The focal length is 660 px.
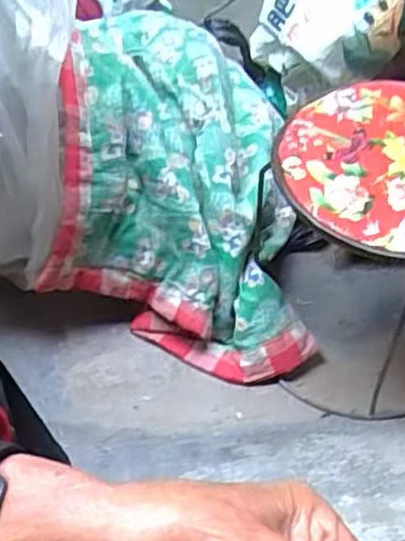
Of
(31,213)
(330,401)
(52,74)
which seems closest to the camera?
(52,74)

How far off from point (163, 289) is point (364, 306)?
11.93 inches

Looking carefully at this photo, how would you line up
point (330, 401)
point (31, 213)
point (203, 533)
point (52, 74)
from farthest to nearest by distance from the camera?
point (330, 401) → point (31, 213) → point (52, 74) → point (203, 533)

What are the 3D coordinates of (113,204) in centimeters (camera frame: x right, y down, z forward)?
(-11.0, -8.0, 85.3)

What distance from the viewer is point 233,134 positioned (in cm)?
90.7

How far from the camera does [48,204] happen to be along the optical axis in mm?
775

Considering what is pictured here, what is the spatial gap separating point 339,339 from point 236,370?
16.6cm

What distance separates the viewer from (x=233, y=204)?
855 mm

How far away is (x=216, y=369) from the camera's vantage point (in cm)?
91.4

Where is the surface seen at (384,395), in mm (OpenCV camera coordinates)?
(250, 172, 884)

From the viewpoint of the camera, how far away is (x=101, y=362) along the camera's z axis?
934 millimetres

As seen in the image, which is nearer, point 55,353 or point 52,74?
point 52,74

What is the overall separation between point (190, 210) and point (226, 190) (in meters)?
0.05

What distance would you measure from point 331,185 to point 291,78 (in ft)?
1.54

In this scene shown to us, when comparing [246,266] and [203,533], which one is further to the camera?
[246,266]

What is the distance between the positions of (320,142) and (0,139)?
1.168 ft

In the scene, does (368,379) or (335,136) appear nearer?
(335,136)

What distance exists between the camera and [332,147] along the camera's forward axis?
0.77m

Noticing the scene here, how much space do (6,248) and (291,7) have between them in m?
0.59

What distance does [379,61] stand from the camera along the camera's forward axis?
1107 mm

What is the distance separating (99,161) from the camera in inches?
32.57

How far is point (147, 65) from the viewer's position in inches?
36.78

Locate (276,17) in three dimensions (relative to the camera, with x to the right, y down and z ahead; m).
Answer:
(0.120, -0.397, 1.111)
